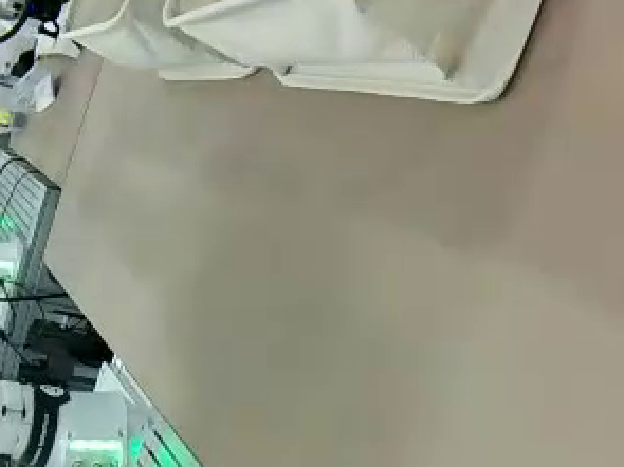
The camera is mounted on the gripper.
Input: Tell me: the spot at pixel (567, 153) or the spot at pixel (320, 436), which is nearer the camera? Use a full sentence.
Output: Of the spot at pixel (567, 153) and the spot at pixel (320, 436), the camera is closer to the spot at pixel (567, 153).
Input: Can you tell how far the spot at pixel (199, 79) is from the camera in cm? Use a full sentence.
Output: Measured from the camera, the spot at pixel (199, 79) is 79.6 cm away.
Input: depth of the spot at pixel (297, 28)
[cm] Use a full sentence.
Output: From the viewpoint of this photo, the spot at pixel (297, 28) is 43.4 cm away.
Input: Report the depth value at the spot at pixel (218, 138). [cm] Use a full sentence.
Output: The distance between the lens and the spot at pixel (218, 138) is 73.1 cm.
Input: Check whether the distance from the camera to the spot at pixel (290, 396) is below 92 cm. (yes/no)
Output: Yes
